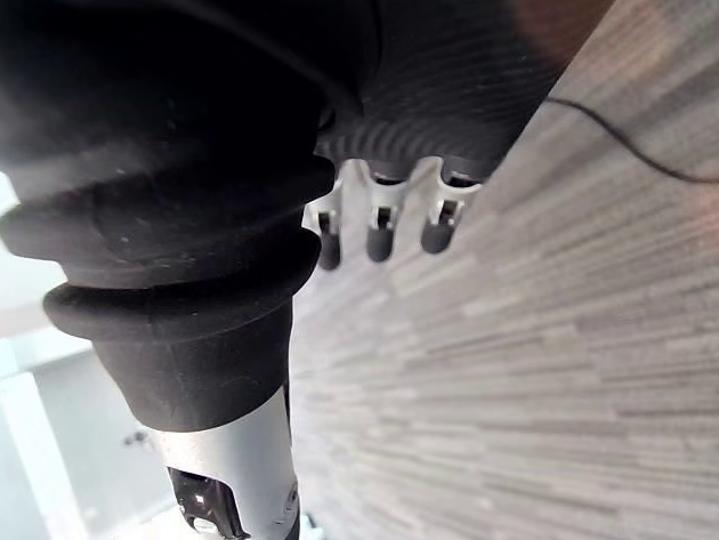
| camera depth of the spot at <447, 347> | 100 centimetres. |
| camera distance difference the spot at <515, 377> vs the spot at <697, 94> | 38 centimetres. |
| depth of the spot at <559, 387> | 77 centimetres. |
